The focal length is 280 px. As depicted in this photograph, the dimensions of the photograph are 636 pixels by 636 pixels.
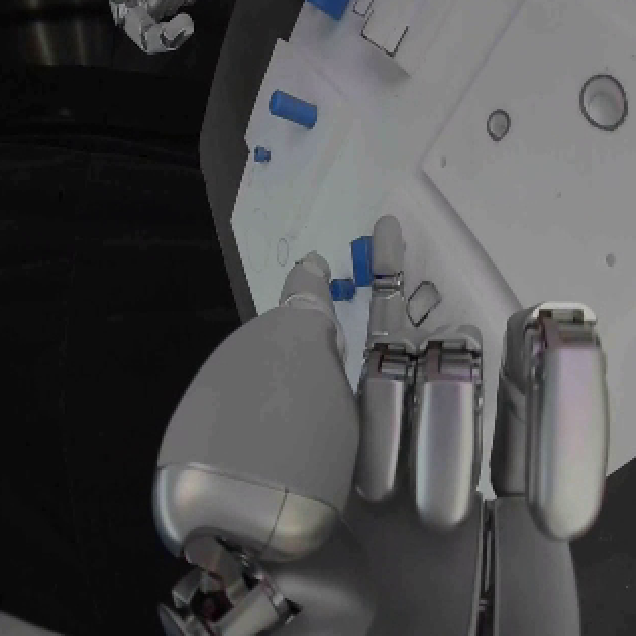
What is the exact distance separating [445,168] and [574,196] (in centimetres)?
6.7

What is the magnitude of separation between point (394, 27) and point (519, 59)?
0.266 ft

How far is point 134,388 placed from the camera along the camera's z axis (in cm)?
56.3

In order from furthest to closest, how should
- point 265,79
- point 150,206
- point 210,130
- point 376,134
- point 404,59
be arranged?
point 150,206 > point 210,130 > point 265,79 > point 376,134 > point 404,59

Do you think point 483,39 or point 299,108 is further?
point 299,108

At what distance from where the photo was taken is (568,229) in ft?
0.276

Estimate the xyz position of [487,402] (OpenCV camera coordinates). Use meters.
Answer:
(0.086, 0.036, 0.124)

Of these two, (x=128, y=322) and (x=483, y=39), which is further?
(x=128, y=322)

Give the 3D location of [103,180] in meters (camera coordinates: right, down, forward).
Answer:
(-0.716, -0.351, 0.720)

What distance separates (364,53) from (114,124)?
109.6cm

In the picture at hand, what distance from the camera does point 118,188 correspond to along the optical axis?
72.8cm

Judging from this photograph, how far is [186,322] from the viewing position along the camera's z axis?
68.3 centimetres

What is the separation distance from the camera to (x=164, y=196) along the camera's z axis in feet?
2.649

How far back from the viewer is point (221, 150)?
1.482ft

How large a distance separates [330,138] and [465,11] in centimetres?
12.0

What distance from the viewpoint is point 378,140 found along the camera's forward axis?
0.554ft

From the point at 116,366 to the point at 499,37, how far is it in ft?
2.556

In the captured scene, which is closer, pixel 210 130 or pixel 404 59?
pixel 404 59

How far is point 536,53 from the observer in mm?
79

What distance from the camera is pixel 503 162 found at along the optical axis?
0.103 m

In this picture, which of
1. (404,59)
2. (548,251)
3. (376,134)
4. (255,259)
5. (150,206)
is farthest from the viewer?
(150,206)

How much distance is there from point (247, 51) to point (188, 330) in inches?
20.94

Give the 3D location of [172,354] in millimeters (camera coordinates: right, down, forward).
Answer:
(-360, 74, 635)
